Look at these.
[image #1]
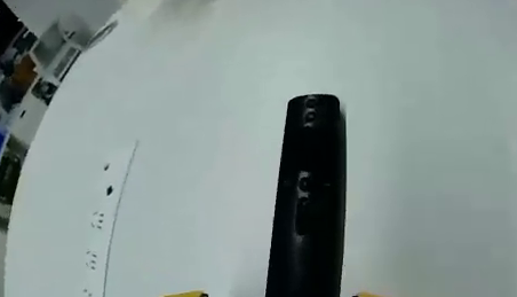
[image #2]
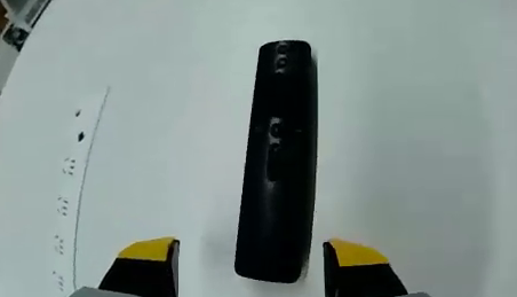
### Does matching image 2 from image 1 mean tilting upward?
no

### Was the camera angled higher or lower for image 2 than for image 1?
lower

